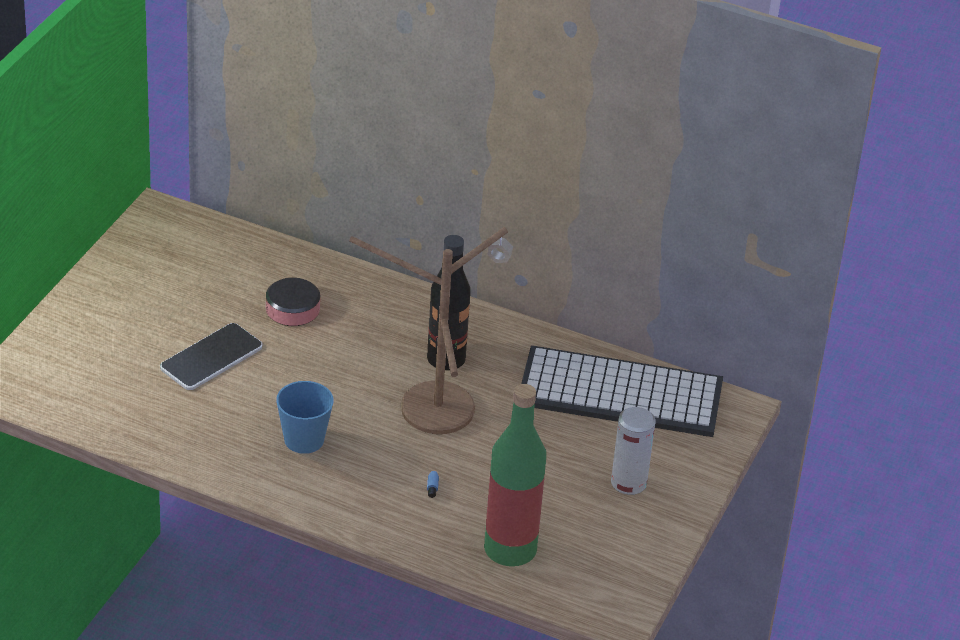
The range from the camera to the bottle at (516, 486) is 3.68 m.
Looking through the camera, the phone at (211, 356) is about 4.07 m away.
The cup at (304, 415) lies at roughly 3.96 m from the camera.
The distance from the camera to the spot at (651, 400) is 4.04 m.
